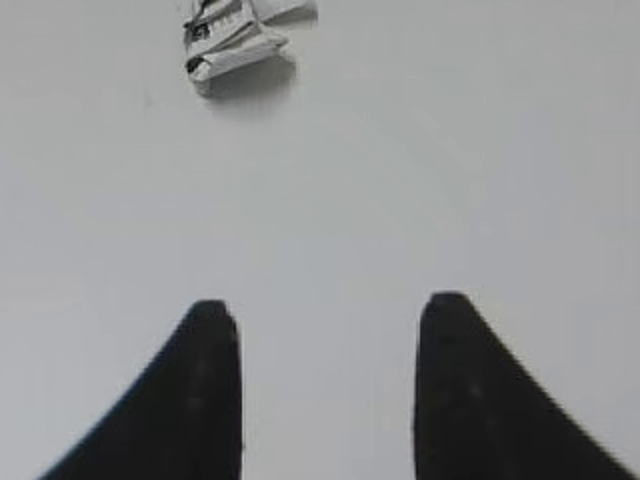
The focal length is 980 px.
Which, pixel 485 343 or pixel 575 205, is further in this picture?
pixel 575 205

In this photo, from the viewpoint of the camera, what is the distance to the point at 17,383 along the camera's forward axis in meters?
0.358

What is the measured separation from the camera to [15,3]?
0.462 m

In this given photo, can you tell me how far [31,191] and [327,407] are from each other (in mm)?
152

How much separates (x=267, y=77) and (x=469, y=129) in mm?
94

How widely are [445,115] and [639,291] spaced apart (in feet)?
0.367

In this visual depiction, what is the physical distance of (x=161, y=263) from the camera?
38.5 centimetres

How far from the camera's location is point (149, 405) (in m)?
0.093

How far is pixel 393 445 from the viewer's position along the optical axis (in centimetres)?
34.6

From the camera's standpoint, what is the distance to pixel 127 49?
17.59 inches

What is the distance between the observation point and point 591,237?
0.393m

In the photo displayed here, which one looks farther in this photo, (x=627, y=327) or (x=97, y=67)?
(x=97, y=67)

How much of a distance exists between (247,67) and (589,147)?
15.6 centimetres

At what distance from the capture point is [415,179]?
0.408 meters

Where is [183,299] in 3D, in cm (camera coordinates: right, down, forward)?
(-5.2, 2.2, 37.7)

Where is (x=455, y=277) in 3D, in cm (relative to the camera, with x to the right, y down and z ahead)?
(5.3, 1.4, 38.3)

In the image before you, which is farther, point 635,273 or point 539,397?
point 635,273

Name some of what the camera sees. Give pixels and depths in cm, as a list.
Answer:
- waste paper [243, 27]: 42.8 cm
